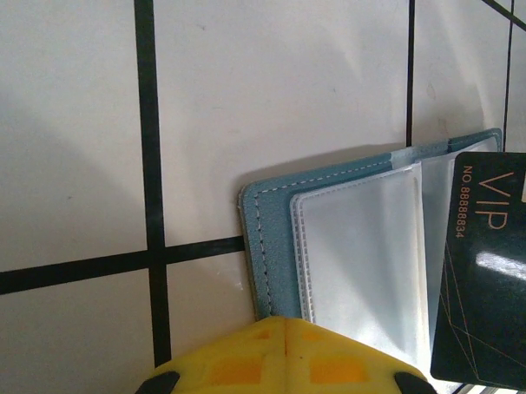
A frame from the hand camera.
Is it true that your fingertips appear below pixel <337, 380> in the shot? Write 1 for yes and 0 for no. 0.
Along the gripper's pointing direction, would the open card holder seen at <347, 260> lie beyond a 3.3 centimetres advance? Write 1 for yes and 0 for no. 0
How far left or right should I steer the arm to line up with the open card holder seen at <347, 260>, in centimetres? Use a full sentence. Seen from the wrist camera, the open card holder seen at <347, 260> is offset from the fingertips by 2.0 centimetres right.
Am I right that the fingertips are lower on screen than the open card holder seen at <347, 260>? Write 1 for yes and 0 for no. 1.
